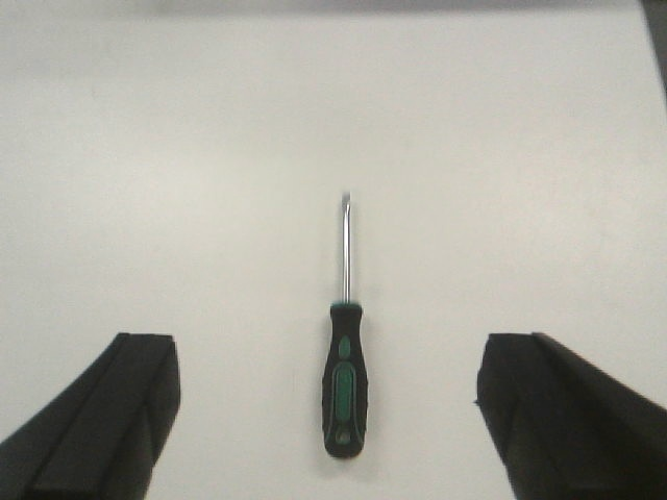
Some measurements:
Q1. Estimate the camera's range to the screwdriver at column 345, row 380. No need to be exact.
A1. Its depth is about 0.35 m.

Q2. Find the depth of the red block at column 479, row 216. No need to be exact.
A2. I can't find the red block in this picture.

